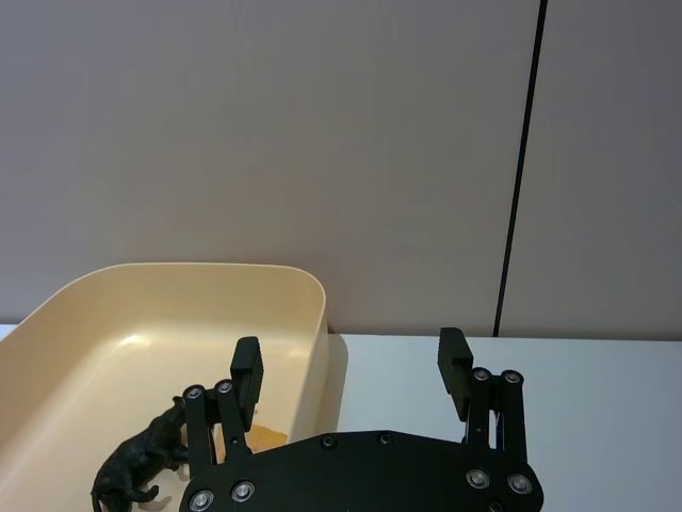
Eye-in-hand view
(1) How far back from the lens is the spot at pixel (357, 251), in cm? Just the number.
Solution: 36.4
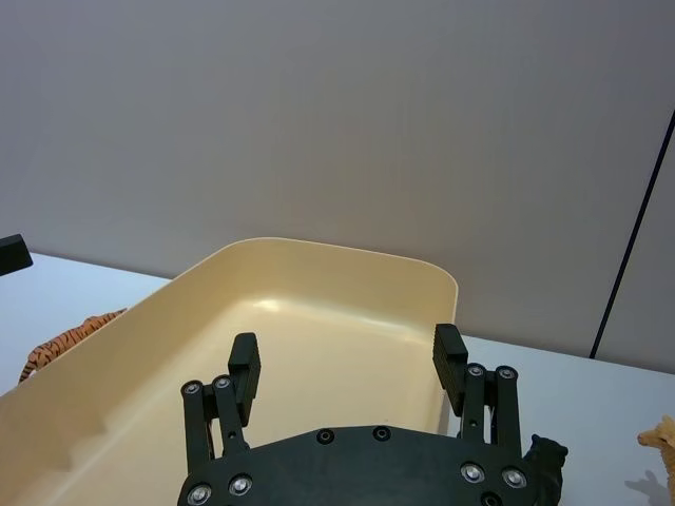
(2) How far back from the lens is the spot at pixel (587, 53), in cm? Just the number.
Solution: 32.0
